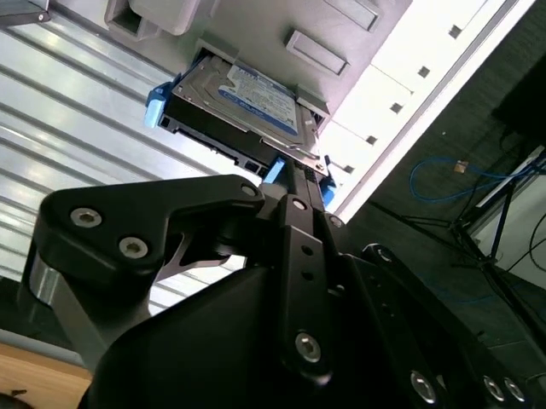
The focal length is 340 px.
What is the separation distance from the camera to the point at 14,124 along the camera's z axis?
1.151 feet

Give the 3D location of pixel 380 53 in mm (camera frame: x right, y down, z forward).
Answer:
(99, -137, 307)

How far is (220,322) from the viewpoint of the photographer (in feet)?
0.23

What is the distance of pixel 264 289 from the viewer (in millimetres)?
84

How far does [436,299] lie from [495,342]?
213.9cm

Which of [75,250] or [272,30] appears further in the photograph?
[272,30]

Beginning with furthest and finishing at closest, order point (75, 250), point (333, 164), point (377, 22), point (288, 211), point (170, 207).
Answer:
point (333, 164) > point (377, 22) > point (288, 211) > point (170, 207) > point (75, 250)

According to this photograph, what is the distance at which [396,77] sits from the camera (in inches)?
12.53

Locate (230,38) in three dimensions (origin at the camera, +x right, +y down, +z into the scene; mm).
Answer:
(-37, -145, 297)

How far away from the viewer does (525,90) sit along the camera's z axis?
1086 mm

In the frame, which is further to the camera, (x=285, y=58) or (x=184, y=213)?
(x=285, y=58)

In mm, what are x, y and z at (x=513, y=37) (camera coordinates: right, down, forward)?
(729, -502, 1012)

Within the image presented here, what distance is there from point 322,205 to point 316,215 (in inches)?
0.45

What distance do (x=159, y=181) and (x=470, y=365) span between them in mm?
95

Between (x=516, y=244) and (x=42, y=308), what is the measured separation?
1.58 meters

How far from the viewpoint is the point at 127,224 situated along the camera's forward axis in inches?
3.07

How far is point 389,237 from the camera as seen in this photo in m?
1.42

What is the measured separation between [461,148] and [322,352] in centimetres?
134.7

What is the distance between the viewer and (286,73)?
1.020ft

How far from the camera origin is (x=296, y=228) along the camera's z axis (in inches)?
4.04

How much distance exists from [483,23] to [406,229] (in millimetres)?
1187

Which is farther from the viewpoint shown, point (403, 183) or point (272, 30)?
point (403, 183)

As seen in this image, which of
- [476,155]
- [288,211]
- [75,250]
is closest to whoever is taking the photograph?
[75,250]
